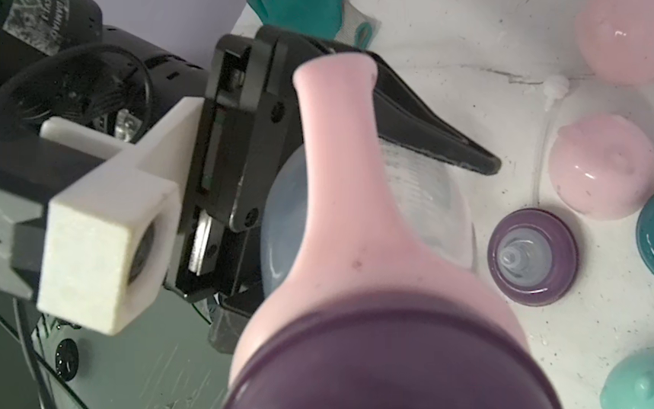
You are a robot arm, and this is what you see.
Between the loose purple collar at <533, 254> and pixel <390, 261>, the greater distance from the camera belongs to the loose purple collar at <533, 254>.
Of pixel <378, 153> and pixel <246, 295>, the camera is farther from pixel <246, 295>.
From the viewpoint of this photo, pixel <473, 149> is 0.18 m away.
From where the picture was taken, pixel <480, 386> is about 0.08 m away.
From the lens, pixel <318, 298> is about 0.09 m away.
The distance from the camera to pixel <175, 1> comes out to 0.67 m.
